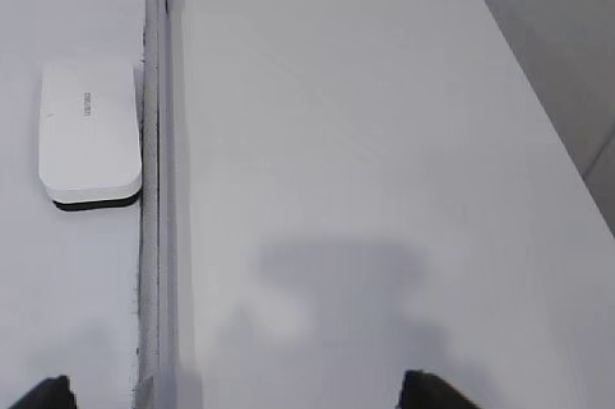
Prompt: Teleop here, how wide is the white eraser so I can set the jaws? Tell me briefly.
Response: A gripper closing on the white eraser needs an opening of about 6.3 cm.

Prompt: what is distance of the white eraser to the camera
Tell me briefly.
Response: The camera is separated from the white eraser by 41.8 cm.

